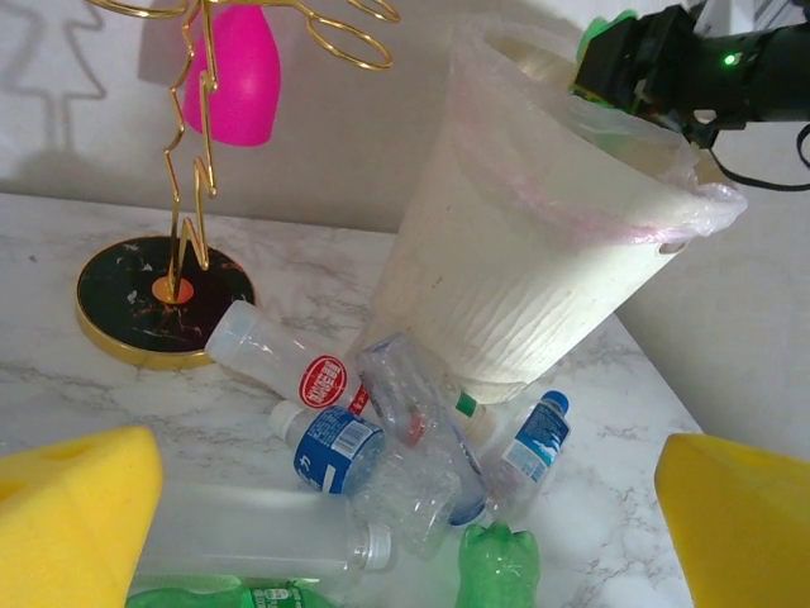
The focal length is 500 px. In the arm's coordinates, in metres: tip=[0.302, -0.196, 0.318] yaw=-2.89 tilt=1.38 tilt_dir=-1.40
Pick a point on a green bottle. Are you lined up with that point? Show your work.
Green bottle: at (499, 560)
Going straight down, the gripper lands: below the image
Error right in the image ≈ 0.181 m
Error up in the image ≈ 0.097 m
Image right, in the arm's axes = (cos(yaw), sin(yaw)) = (cos(-2.89), sin(-2.89)) = (-0.969, -0.249)
Image up, in the arm's axes = (-sin(yaw), cos(yaw)) = (0.249, -0.969)
Move = error right × image right + error up × image up = 0.181 × (-0.969, -0.249) + 0.097 × (0.249, -0.969) = (-0.151, -0.139) m
New position = tip + move = (0.302, -0.196) + (-0.151, -0.139) = (0.151, -0.335) m
Distance to move = √((-0.151)² + (-0.139)²) = 0.205 m
Lined up (within 0.02 m)? 0.205 ≥ 0.02, so no
